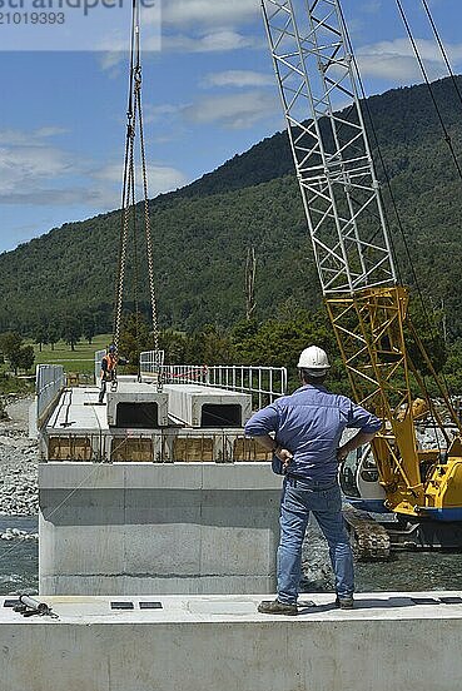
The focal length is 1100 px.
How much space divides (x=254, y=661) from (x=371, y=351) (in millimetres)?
24487

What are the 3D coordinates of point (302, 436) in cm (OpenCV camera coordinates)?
(53, 68, 823)

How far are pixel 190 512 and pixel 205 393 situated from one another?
470 centimetres

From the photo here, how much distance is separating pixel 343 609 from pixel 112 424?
13.2 meters

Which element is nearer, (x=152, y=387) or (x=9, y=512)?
(x=152, y=387)

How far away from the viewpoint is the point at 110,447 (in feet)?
61.2

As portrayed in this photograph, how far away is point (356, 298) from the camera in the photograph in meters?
32.0

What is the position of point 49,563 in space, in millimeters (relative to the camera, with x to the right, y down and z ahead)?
(-2916, 3509, 17674)

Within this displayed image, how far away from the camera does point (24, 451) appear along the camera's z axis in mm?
52957

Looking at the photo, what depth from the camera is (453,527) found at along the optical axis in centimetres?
3049

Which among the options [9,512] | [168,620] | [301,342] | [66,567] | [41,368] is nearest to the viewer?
[168,620]

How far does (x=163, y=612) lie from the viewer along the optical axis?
26.1ft

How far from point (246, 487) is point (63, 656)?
10709 mm

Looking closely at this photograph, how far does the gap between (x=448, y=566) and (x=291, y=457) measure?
21.3m

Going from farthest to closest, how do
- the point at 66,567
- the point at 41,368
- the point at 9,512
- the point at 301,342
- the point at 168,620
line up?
the point at 301,342, the point at 9,512, the point at 41,368, the point at 66,567, the point at 168,620

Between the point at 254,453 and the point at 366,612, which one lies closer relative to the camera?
the point at 366,612

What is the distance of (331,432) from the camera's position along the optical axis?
8.22 meters

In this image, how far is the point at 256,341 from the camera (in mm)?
74827

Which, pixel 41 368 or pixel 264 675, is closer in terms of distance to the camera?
pixel 264 675

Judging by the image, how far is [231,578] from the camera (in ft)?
59.4

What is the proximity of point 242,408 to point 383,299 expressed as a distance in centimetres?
1143

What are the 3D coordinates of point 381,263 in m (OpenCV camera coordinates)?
(4.30, -2.35, 31.48)

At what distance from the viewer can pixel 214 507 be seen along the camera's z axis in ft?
59.7
